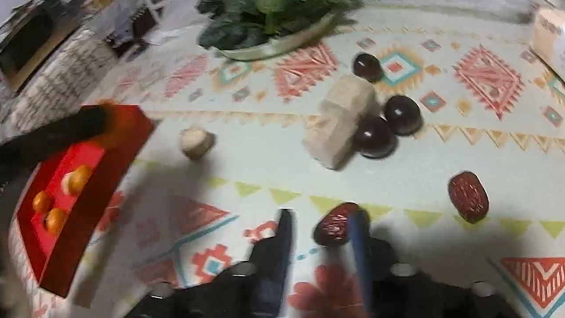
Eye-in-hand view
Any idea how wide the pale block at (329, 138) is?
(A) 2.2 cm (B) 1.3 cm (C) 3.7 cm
C

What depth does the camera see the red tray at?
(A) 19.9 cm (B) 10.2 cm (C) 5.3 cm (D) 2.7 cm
A

